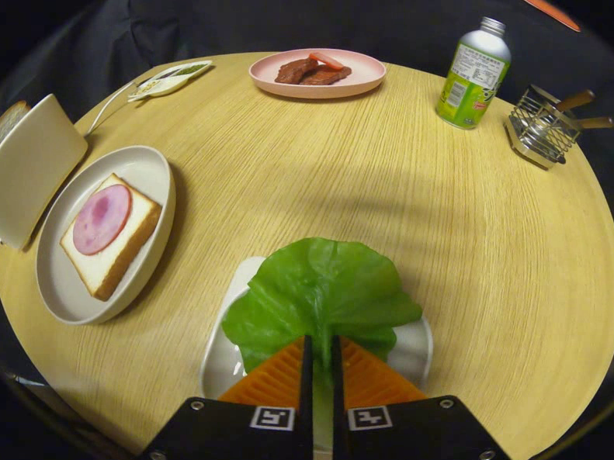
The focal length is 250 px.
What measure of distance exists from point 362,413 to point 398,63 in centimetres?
61.6

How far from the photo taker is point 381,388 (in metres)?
0.082

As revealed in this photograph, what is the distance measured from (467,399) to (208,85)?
0.569 m

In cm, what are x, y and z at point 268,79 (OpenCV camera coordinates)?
(-6.2, -26.3, 32.2)

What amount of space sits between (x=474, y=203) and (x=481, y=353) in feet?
0.500

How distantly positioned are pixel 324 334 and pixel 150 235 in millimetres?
170

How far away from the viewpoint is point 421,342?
5.68 inches

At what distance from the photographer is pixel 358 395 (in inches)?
3.11

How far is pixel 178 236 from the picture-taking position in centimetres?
20.1

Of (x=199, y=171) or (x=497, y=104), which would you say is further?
(x=497, y=104)

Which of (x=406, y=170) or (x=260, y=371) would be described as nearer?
(x=260, y=371)

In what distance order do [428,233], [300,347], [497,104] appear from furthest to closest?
[497,104]
[428,233]
[300,347]

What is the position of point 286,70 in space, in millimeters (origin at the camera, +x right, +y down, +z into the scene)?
(-34, -259, 292)

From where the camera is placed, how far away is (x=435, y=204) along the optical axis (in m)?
0.202

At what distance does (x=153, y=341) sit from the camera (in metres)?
0.156

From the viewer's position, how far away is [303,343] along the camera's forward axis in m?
0.129

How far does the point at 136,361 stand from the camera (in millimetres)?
147

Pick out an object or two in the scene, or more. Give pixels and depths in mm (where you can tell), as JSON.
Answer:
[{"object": "table", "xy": [480, 261], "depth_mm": 172}, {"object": "greens", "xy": [317, 292]}]
